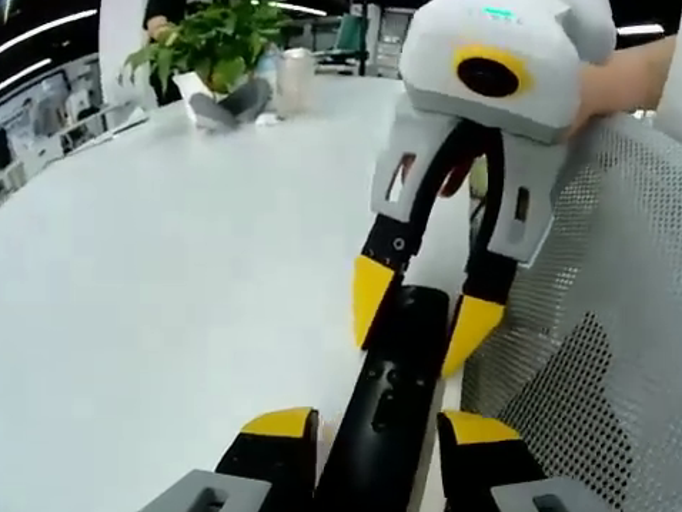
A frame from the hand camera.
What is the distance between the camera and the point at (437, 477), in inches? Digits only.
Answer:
4.1
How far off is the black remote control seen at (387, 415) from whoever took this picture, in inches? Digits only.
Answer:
4.5
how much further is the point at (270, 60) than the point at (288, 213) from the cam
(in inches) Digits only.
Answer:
10.1
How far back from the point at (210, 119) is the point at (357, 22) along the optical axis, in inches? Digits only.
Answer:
33.1
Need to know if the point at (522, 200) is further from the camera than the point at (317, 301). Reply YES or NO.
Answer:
NO
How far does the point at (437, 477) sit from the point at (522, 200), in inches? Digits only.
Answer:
5.3
